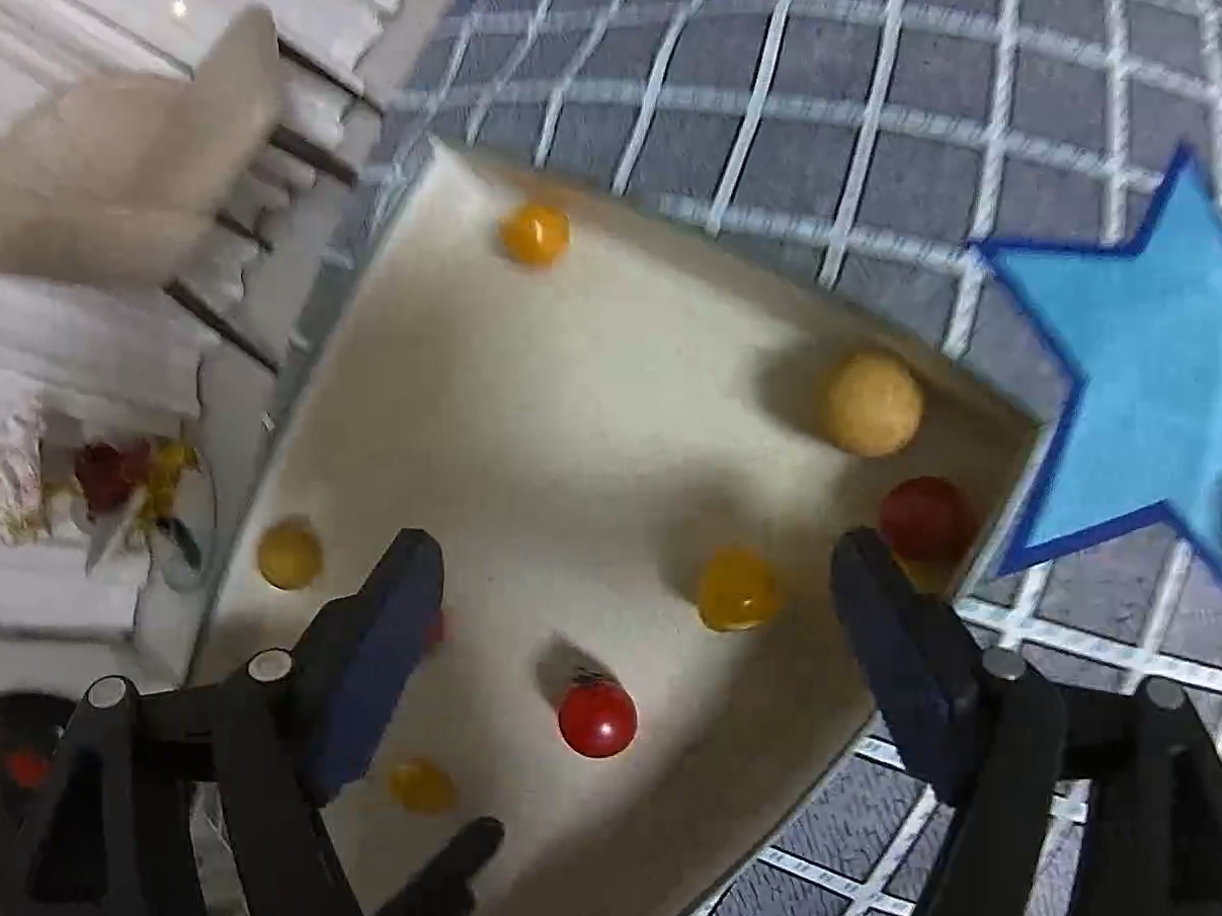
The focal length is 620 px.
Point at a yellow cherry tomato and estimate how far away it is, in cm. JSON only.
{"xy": [734, 590], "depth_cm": 14.0}
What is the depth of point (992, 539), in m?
0.10
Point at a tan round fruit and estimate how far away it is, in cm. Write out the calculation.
Pixel: (874, 403)
Opposite edges: (856, 455), (887, 353)
Size in pixels = √((887 − 856)² + (455 − 353)²) = 107 px
Physical size ≈ 2.4 cm
Depth = focal length × physical size ÷ size in pixels = 620 × 2.4 ÷ 107 = 13.9 cm
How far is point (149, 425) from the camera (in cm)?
121.6
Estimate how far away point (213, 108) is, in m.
0.75
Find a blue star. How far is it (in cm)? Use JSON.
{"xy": [1157, 365], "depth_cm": 12.0}
